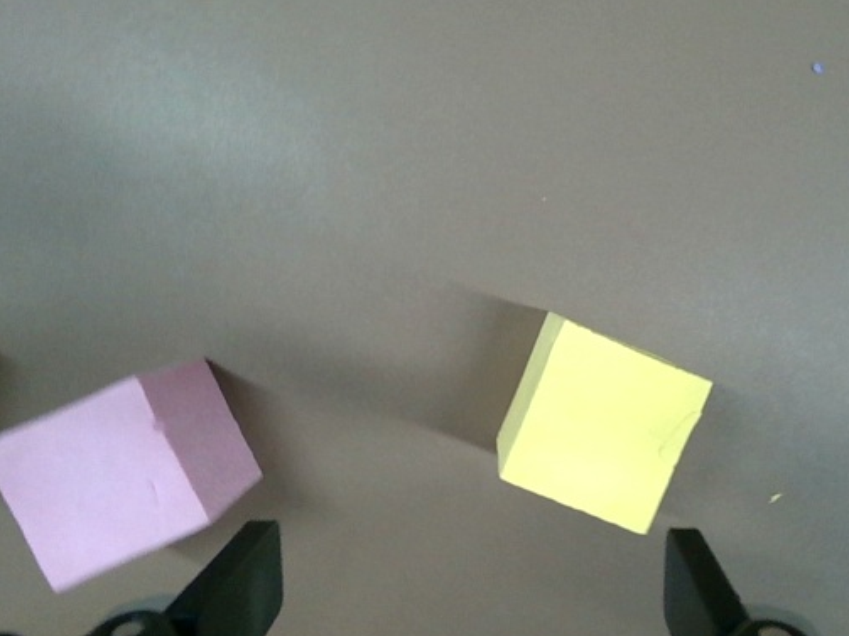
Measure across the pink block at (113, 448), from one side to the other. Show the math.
Physical size ≈ 6.1 cm
Opposite edges: (90, 394), (157, 549)
Apparent size = √((157 - 90)² + (549 - 394)²) = 169 px
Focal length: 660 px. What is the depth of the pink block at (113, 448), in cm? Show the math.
Depth = focal length · physical size / apparent size = 660 · 6.1 / 169 = 23.8 cm
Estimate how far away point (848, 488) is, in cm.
30.6
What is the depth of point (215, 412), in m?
0.278
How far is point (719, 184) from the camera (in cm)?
29.4
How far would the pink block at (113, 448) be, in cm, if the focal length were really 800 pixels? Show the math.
Depth = focal length · physical size / apparent size = 800 · 6.1 / 169 = 28.9 cm
